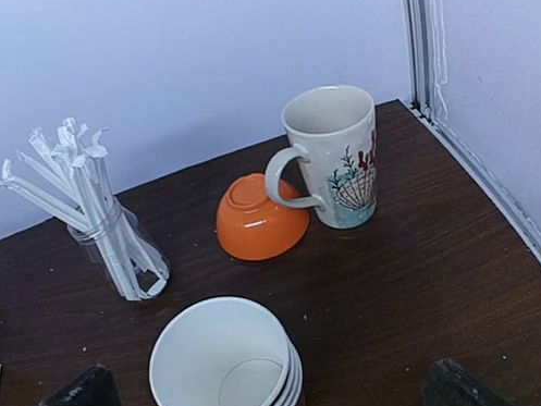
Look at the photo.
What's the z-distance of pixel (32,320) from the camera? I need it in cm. Somewhere near 43.4 cm.
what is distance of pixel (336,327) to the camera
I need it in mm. I'd say 335 mm.
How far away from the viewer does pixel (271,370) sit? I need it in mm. 271 mm from the camera.
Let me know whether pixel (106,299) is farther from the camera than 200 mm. yes
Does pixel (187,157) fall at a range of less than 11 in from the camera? no
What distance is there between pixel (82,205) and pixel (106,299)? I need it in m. Roughly 0.179 m.
